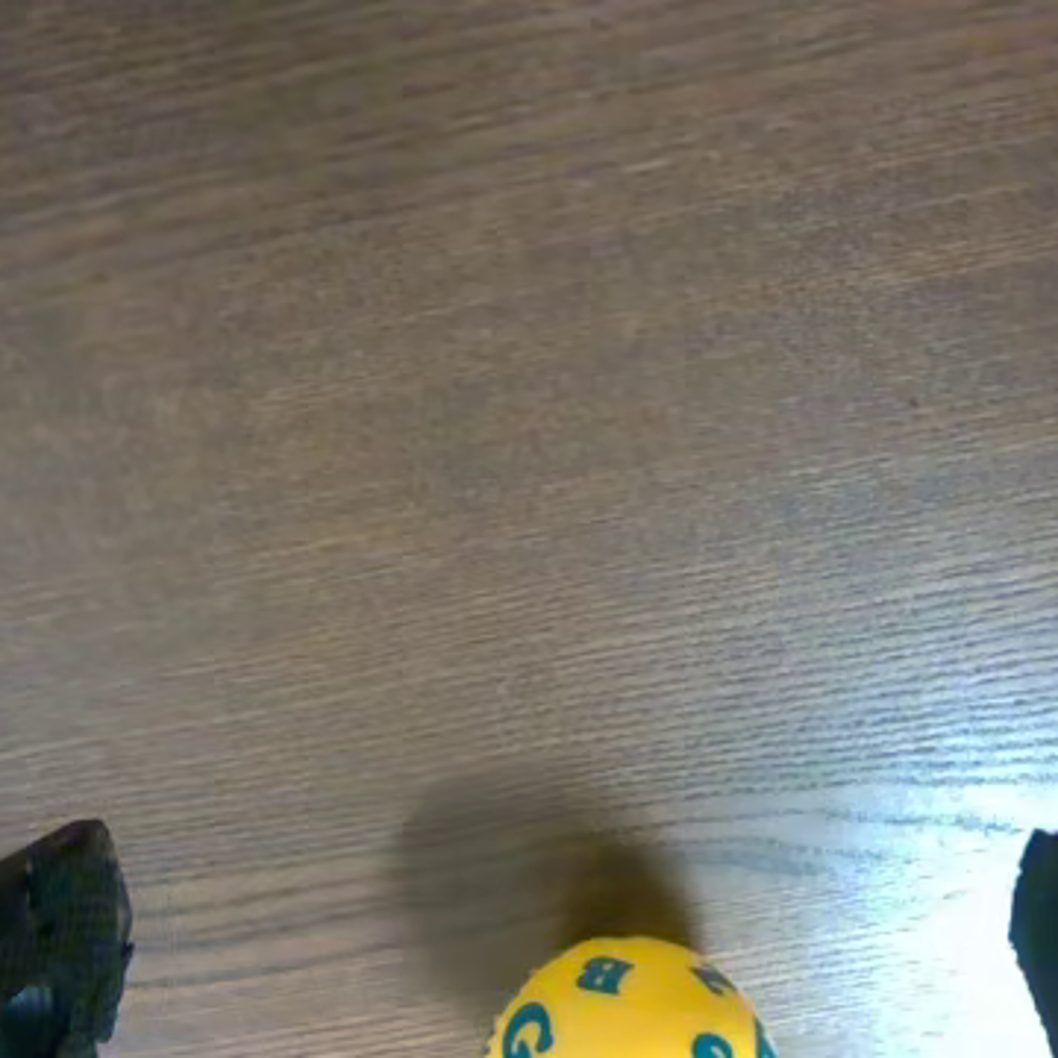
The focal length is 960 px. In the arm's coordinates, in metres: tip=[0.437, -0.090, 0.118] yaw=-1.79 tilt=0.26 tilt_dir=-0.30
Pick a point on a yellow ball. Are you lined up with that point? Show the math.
Yellow ball: at (627, 1000)
Spot straight below the gripper: (573, 584)
Gap right in the picture ~ 0.011 m
Gap up in the picture ~ -0.076 m
Picture right, in the arm's axes = (cos(yaw), sin(yaw)) = (cos(-1.79), sin(-1.79)) = (-0.217, -0.976)
Picture up, in the arm's axes = (-sin(yaw), cos(yaw)) = (0.976, -0.217)
Move = gap right * picture right + gap up * picture up = 0.011 * (-0.217, -0.976) + (-0.076) * (0.976, -0.217) = (-0.077, 0.006) m
New position = tip + move = (0.437, -0.090) + (-0.077, 0.006) = (0.360, -0.084) m
Length of the move = sqrt((-0.077)**2 + 0.006**2) = 0.077 m
Lined up (within 0.02 m)? 0.077 >= 0.02, so no
